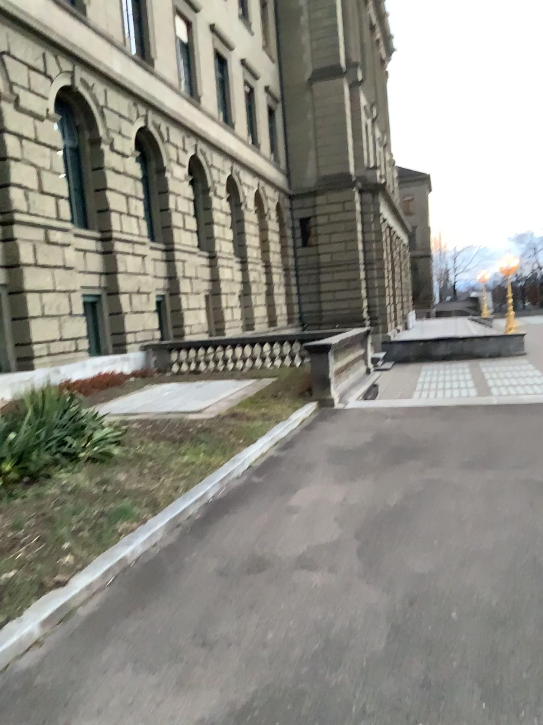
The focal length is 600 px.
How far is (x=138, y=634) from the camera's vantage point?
9.87 feet

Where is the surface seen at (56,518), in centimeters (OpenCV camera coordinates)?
(-158, 121, 445)

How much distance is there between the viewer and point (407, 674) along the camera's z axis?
2545mm

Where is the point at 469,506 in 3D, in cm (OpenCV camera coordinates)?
(152, 116, 458)

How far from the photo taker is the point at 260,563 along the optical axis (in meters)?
3.78

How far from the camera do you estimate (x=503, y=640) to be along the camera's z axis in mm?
2758

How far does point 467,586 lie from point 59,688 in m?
2.11

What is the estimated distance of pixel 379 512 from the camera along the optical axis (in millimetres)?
4625

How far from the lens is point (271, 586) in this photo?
3.44 metres

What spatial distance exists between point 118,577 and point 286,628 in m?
1.26

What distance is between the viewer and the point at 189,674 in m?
2.64

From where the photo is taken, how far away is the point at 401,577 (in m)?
3.44

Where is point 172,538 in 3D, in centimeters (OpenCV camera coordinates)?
(-71, 133, 437)

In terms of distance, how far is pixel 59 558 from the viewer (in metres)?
3.83
